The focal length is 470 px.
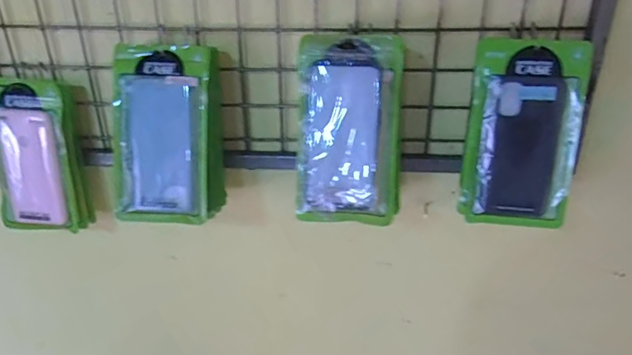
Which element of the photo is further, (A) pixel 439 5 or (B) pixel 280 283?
(B) pixel 280 283

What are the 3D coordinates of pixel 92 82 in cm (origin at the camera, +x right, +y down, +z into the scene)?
(-29.9, -12.8, 63.7)

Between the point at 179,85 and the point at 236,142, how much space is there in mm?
135

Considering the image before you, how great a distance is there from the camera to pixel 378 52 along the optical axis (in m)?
0.498

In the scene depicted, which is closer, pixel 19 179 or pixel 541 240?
pixel 19 179

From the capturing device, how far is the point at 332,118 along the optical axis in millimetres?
514

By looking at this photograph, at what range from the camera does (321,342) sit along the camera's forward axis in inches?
34.47

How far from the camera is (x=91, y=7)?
1.950 ft

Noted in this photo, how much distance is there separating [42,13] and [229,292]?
1.652 feet

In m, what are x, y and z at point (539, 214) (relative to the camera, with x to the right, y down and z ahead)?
(0.261, 0.043, 0.544)

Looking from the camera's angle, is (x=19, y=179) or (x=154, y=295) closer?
(x=19, y=179)

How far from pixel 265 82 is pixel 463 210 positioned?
301mm

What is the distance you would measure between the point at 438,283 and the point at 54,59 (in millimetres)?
718

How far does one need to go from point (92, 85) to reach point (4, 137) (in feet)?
0.423

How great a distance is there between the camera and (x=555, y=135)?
1.711ft

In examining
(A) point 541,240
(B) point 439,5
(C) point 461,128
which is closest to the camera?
(B) point 439,5

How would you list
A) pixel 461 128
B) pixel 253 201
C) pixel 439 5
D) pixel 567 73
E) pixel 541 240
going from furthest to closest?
pixel 541 240 > pixel 253 201 > pixel 461 128 > pixel 439 5 > pixel 567 73

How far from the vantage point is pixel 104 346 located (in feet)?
2.943

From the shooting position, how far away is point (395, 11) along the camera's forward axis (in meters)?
0.565

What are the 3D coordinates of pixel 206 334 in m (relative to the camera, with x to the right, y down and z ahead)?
(-0.200, 0.288, 0.870)

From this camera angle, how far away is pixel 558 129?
1.701 feet

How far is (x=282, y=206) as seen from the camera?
2.322 feet

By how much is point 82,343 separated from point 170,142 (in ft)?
1.817
